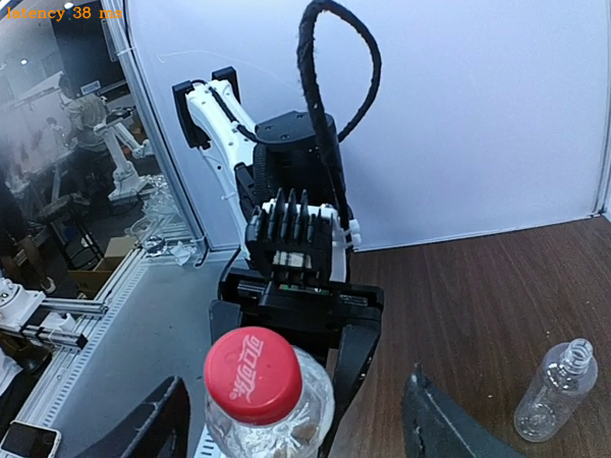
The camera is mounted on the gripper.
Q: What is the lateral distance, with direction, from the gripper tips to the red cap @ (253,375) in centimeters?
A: Left by 1.2 centimetres.
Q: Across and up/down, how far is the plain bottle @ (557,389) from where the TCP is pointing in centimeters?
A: Right by 26.7 centimetres / down by 17.4 centimetres.
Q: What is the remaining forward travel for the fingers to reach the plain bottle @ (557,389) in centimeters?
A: 8.9 centimetres.
